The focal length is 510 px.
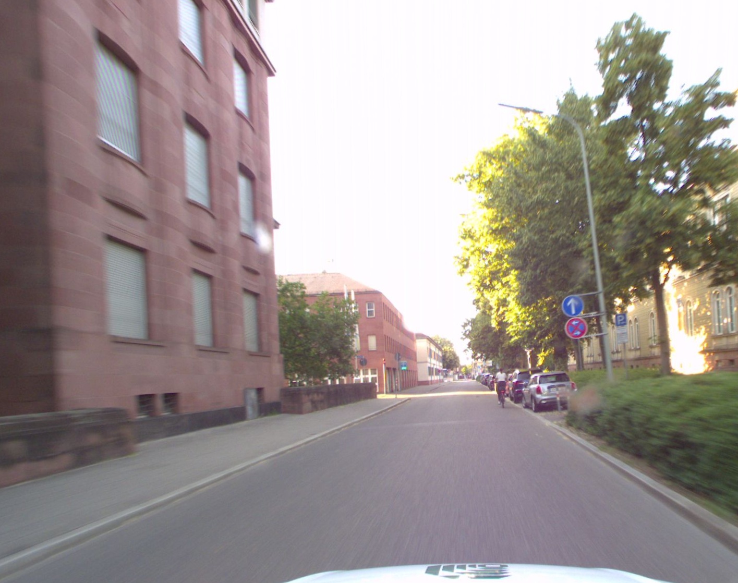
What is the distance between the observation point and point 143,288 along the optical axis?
46.8ft

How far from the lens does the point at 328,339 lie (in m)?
27.5

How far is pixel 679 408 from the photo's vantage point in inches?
243

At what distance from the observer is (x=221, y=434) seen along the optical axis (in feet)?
47.7

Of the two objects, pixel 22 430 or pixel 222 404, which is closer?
pixel 22 430

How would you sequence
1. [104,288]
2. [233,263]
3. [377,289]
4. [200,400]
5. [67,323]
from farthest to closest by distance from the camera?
[377,289] > [233,263] > [200,400] > [104,288] > [67,323]

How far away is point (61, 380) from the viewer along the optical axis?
35.5 ft

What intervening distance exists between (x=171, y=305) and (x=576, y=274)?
50.8 feet

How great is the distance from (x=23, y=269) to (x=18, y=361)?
174cm

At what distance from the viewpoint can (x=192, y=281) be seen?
55.2ft

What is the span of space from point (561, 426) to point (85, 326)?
11.0 m

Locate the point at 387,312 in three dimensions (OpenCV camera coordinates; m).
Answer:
(2.21, 2.14, 50.72)

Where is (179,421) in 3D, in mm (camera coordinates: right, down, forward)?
(-4857, 3472, 14108)

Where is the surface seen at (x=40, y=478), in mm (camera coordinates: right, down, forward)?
(-5084, 2984, 8707)

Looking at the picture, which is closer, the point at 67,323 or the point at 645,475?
the point at 645,475

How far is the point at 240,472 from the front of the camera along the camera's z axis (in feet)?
30.1

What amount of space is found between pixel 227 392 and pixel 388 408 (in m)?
10.5

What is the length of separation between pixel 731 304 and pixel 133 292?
118 feet

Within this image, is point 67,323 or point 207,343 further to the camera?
point 207,343

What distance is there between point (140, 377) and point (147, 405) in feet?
2.96

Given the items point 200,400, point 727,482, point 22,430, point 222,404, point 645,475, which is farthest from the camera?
point 222,404

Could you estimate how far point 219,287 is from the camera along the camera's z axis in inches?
703

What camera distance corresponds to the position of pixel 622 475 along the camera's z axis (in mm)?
6524
